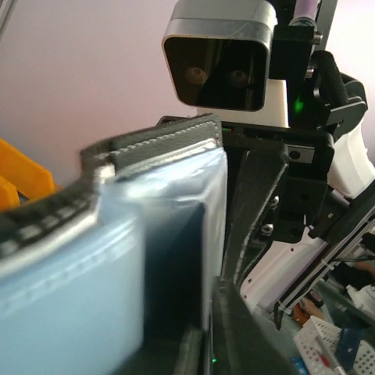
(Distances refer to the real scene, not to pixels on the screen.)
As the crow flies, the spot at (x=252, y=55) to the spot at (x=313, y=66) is 137 mm.
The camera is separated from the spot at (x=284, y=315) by 866 mm.
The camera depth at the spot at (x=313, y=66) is 223 mm.
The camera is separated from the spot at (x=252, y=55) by 112 mm.
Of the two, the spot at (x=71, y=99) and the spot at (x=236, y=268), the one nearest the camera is the spot at (x=236, y=268).
